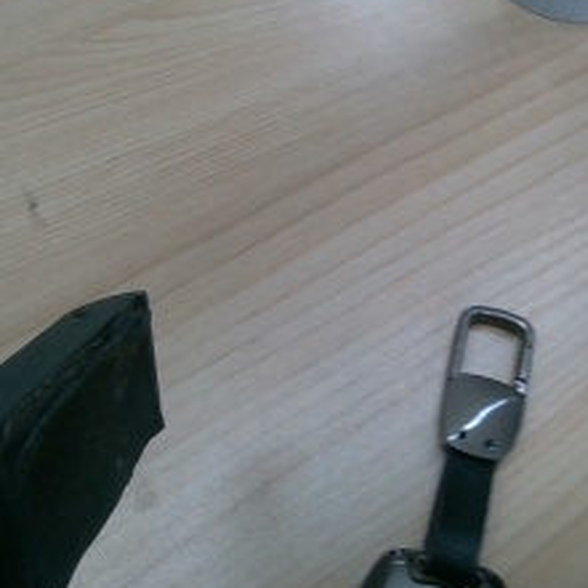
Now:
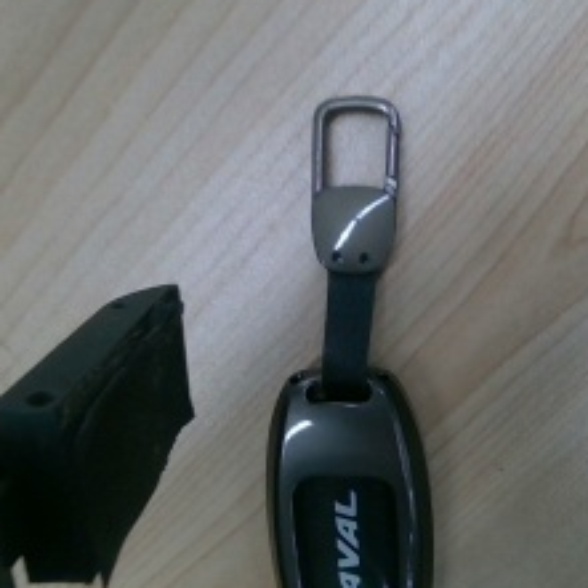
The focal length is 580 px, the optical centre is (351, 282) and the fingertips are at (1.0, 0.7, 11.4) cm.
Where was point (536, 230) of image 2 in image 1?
out of view
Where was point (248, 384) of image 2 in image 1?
[323, 562]
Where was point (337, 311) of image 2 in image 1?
[452, 491]
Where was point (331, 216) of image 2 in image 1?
[463, 400]
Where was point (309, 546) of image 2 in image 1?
out of view
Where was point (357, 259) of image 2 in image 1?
[483, 444]
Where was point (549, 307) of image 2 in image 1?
out of view
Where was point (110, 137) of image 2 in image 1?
[270, 287]
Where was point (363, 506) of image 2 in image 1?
out of view
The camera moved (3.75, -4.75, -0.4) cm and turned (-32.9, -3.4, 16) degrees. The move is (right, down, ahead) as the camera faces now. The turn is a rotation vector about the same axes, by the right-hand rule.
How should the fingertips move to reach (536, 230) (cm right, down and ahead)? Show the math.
In image 1: out of view, so can't triangulate
Estimated depth ~ 14.4 cm
Right of the camera = (x - centre x) * depth / focal length = (536 - 351) * 14.4 / 580 = 4.6 cm
Down from the camera = (y - centre y) * depth / focal length = (230 - 282) * 14.4 / 580 = -1.3 cm
Offset = (right, down, depth) - fingertips = (4.6, -1.3, 14.4) - (1.0, 0.7, 11.4) = (3.6, -2.0, 3.0) cm
Between the fingers? no
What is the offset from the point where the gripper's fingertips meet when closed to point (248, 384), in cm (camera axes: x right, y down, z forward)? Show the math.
In image 1: (323, 562)
Lens distortion: small
Without the rotation = (323, 562) rotated by (32.9, 3.4, -16) degrees = (385, 206)
Parallax in y = 206 - 384 = -178 px
Pixels from centre = 206 - 282 = -76 px
Depth = (focal length * move down - pixels from centre * move ahead) / parallax = (580 * (-4.75) - (-76) * (-0.4)) / (-178) = (-2755 - 30.4) / (-178) = -2785.4 / (-178) = 15.6 cm
Right of the camera = (x - centre x) * depth / focal length = (248 - 351) * 15.6 / 580 = -2.8 cm
Down from the camera = (y - centre y) * depth / focal length = (384 - 282) * 15.6 / 580 = 2.7 cm
Offset = (right, down, depth) - fingertips = (-2.8, 2.7, 15.6) - (1.0, 0.7, 11.4) = (-3.8, 2.0, 4.2) cm
Between the fingers? no
